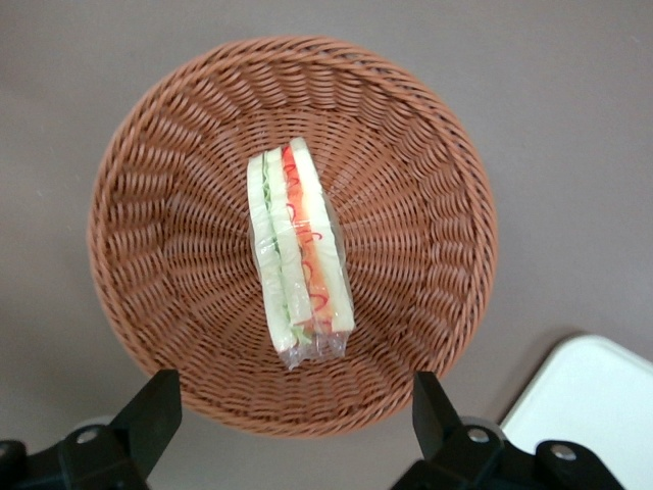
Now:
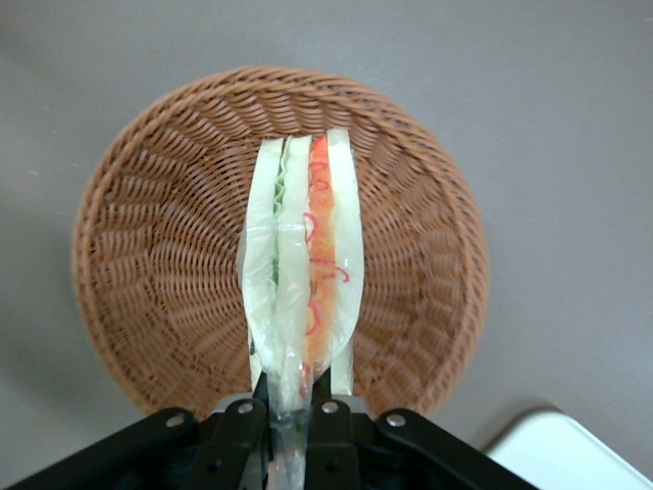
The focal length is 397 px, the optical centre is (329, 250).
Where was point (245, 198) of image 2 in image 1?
[245, 179]
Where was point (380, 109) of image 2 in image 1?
[359, 61]
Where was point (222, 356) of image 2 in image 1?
[250, 338]
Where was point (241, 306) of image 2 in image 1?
[260, 287]
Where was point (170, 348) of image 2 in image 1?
[198, 339]
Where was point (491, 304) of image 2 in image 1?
[502, 240]
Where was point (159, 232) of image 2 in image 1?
[169, 227]
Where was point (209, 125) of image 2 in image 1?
[200, 110]
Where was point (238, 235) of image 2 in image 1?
[245, 214]
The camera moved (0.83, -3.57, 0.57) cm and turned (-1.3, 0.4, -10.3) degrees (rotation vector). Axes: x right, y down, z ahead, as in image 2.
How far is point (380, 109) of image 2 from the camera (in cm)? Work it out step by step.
Match in image 1: (359, 61)
Lens distortion: small
With the camera's turn undone = (359, 61) rotated by (1.3, -0.4, 10.3) degrees = (391, 58)
Shift in y = 58 − 109 = -51 px
Pixels from centre = 58 − 250 = -192 px
Depth = (focal length × move down − pixels from centre × move ahead) / shift = (397 × (-3.57) − (-192) × 0.57) / (-51) = (-1417.29 − (-109.44)) / (-51) = -1307.85 / (-51) = 25.6 cm
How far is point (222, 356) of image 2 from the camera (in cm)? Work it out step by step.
Match in image 1: (250, 338)
Lens distortion: small
With the camera's turn undone = (250, 338) rotated by (1.3, -0.4, 10.3) degrees = (234, 313)
Shift in y = 313 − 356 = -43 px
Pixels from centre = 313 − 250 = 63 px
Depth = (focal length × move down − pixels from centre × move ahead) / shift = (397 × (-3.57) − 63 × 0.57) / (-43) = (-1417.29 − 35.91) / (-43) = -1453.2 / (-43) = 33.8 cm
